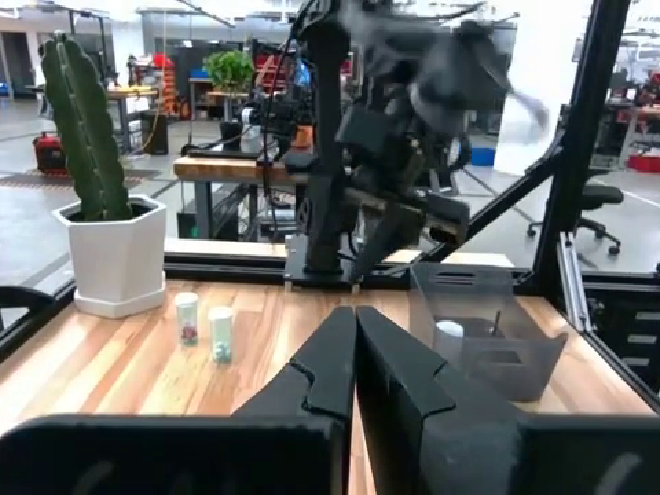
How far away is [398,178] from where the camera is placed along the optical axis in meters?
0.430

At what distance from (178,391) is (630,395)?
20.15 inches

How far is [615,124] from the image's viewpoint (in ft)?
16.981

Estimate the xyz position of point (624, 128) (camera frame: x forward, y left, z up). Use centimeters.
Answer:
(518.7, -341.0, 137.6)

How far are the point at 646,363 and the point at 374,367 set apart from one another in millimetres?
899

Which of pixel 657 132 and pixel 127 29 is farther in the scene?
pixel 657 132

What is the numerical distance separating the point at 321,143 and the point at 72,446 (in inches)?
24.81

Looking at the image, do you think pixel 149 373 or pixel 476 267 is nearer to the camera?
pixel 149 373

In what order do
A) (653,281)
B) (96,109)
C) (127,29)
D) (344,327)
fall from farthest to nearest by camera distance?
(127,29)
(653,281)
(96,109)
(344,327)

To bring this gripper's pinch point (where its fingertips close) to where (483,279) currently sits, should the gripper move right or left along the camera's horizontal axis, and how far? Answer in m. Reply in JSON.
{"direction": "right", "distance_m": 0.215}

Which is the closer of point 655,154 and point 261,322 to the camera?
point 261,322

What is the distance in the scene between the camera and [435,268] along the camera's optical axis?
2.159ft

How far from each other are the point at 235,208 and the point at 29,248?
5.505 feet

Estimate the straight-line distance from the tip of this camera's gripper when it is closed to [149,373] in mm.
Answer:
467

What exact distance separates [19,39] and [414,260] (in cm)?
546.8

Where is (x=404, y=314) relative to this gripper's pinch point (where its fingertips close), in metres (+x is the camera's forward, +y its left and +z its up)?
(0.558, -0.104, -0.080)

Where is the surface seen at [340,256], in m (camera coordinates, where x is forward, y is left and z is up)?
(0.745, -0.017, -0.015)

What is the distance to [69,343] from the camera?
0.550m

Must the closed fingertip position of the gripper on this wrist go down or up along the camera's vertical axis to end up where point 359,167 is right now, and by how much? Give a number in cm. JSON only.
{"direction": "up", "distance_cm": 10.2}

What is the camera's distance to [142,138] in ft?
15.961

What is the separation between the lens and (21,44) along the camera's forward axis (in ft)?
14.822

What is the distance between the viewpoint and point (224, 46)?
171.43 inches

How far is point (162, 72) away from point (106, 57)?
0.594 metres

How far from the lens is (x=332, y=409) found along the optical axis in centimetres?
6.0

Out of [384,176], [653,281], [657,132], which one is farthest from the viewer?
[657,132]

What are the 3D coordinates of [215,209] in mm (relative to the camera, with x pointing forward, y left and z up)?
(1910, 495, 163)

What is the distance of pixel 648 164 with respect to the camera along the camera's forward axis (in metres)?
5.332
